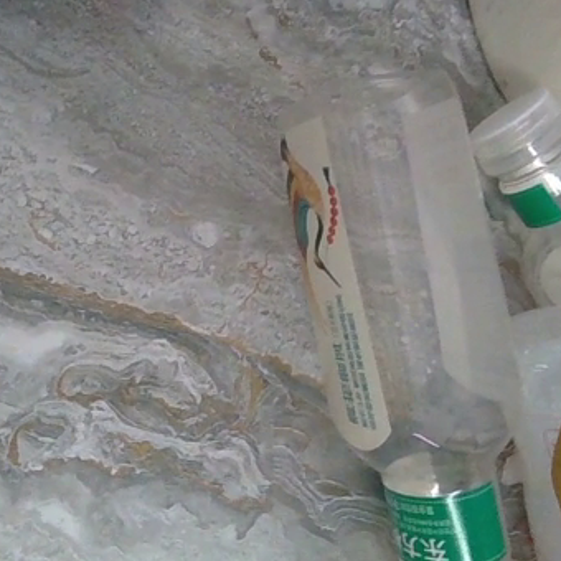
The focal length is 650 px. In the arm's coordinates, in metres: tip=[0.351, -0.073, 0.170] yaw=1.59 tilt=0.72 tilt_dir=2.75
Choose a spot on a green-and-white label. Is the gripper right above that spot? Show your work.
Green-and-white label: at (452, 533)
Where the gripper would land: (95, 384)
Offset right in the image ≈ 0.117 m
Offset up in the image ≈ -0.050 m
Image right, in the arm's axes = (cos(yaw), sin(yaw)) = (cos(1.59), sin(1.59)) = (-0.019, 1.000)
Image up, in the arm's axes = (-sin(yaw), cos(yaw)) = (-1.000, -0.019)
Move = offset right · image right + offset up · image up = 0.117 · (-0.019, 1.000) + (-0.050) · (-1.000, -0.019) = (0.048, 0.118) m
Target = tip + move = (0.351, -0.073) + (0.048, 0.118) = (0.399, 0.045) m
Distance to move = √(0.048² + 0.118²) = 0.127 m
Lined up (within 0.02 m)? 0.127 ≥ 0.02, so no
